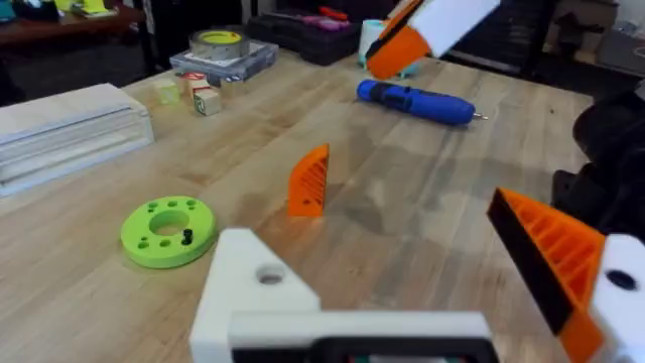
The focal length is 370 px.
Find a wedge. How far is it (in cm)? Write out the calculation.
Position in the image: (309, 182)
Edge pixels: (288, 178), (326, 181)
Span in pixels = √((326 − 288)² + (181 − 178)²) = 38 px
Real span ≈ 4.2 cm
Distance from the camera = focal length × real span / span in pixels = 370 × 4.2 / 38 = 40.9 cm
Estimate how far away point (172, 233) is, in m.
0.379
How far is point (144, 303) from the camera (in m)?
0.318
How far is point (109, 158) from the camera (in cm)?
47.8
